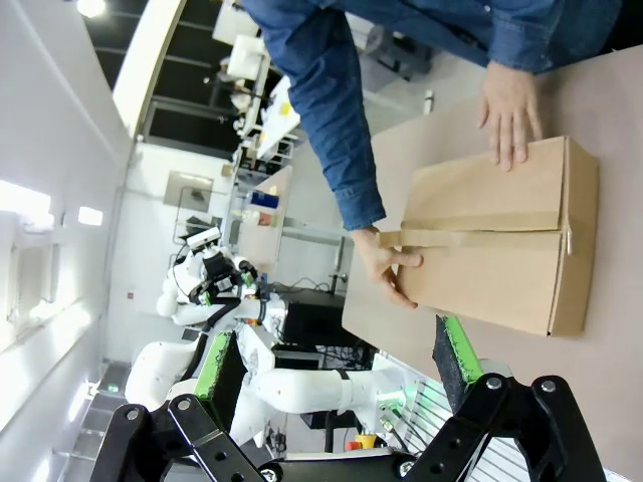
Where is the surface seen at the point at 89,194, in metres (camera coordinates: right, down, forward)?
(-2.489, -0.602, 3.367)

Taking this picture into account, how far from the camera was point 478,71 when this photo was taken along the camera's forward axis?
176.0 centimetres

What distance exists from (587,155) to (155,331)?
18.576 ft

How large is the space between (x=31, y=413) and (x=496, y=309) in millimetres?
3211

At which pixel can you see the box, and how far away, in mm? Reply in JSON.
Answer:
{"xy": [492, 236], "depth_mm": 487}

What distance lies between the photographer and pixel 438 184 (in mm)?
617

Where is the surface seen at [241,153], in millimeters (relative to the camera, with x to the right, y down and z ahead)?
(-1054, -1281, 4642)

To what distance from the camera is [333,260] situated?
300.1cm

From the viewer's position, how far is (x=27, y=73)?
1534 millimetres

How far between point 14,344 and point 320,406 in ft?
8.052

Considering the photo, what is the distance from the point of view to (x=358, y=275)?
3.450 ft

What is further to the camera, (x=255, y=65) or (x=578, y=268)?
(x=255, y=65)

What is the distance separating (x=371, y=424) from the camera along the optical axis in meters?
0.932

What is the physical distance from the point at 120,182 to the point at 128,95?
1226mm

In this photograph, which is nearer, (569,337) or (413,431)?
(569,337)

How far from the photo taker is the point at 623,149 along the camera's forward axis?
37.7 centimetres

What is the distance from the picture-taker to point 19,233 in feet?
6.286

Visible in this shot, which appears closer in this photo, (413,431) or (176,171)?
(413,431)
